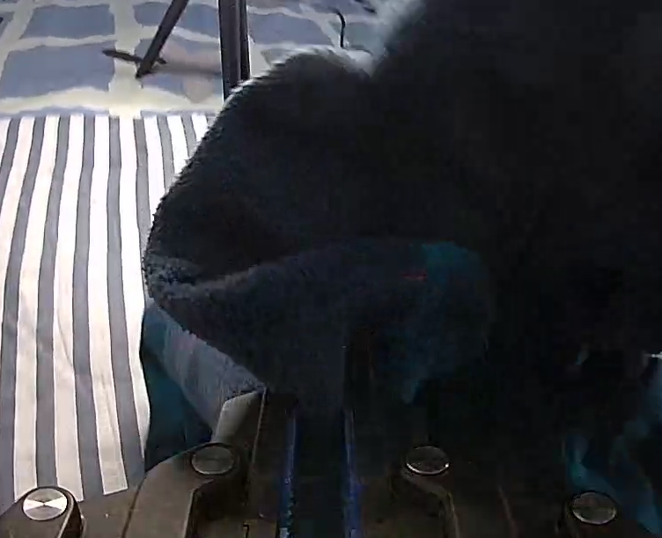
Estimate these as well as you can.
The depth of the spot at pixel (x=134, y=181) is 36.5 cm.
Measured from the camera, the spot at pixel (x=191, y=493) is 7.1 cm away.
Going straight from the spot at pixel (x=115, y=253) to the spot at pixel (x=134, y=181) covers 7.1 cm.
